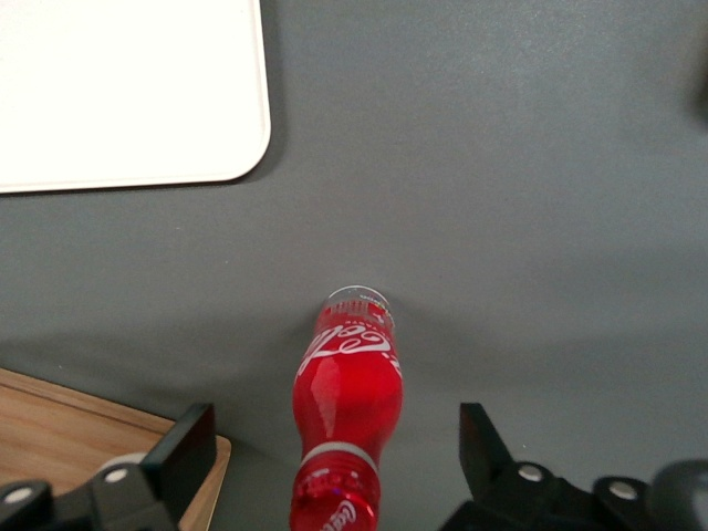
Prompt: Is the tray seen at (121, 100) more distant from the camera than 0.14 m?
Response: yes

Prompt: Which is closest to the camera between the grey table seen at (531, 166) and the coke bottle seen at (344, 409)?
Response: The closer one is the coke bottle.

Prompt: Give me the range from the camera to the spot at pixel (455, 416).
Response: Maybe 0.319 m.

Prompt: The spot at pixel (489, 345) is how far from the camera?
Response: Close to 0.308 m.

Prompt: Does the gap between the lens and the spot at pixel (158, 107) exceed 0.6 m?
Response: no

